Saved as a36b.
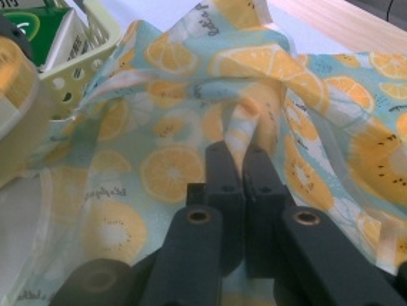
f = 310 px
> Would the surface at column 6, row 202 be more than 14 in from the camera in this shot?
No.
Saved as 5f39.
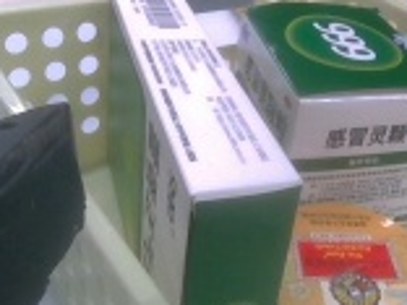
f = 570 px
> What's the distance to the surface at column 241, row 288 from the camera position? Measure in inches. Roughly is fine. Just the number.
6
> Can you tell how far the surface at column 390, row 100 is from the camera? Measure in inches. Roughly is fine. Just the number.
9
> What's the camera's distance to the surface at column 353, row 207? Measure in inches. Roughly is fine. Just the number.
9
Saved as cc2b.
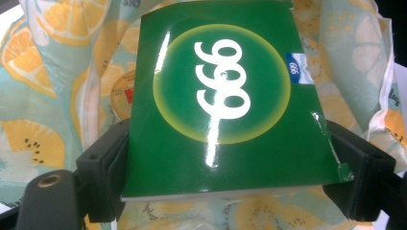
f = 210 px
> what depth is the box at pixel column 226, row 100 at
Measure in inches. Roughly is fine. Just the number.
3
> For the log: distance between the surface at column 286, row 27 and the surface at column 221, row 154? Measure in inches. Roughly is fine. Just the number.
2
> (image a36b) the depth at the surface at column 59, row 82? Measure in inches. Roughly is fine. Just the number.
8
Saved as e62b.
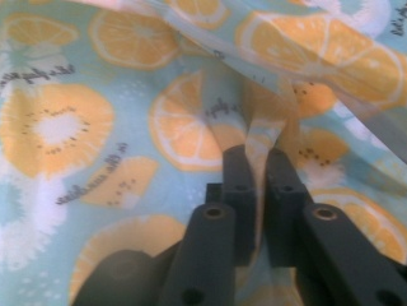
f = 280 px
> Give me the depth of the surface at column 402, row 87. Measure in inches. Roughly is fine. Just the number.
3
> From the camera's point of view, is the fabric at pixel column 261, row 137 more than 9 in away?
No.
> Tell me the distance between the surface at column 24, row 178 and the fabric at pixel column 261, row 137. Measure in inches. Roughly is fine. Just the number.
3
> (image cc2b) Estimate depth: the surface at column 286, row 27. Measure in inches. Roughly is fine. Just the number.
3
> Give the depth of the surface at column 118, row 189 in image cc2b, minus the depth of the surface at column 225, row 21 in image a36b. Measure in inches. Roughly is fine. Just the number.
-3
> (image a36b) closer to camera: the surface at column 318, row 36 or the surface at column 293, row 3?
surface at column 318, row 36
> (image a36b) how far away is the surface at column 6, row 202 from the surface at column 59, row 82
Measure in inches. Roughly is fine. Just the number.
4
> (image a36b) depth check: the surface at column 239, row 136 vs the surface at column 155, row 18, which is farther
surface at column 155, row 18
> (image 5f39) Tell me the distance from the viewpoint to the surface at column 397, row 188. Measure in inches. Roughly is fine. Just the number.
10
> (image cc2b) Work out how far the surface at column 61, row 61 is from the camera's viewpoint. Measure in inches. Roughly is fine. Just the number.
3
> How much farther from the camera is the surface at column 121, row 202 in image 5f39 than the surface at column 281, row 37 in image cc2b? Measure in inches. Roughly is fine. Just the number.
7
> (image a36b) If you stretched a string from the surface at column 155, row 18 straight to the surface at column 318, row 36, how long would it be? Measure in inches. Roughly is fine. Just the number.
7
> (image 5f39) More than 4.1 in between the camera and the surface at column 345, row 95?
Yes.
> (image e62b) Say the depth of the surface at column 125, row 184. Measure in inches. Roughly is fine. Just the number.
4
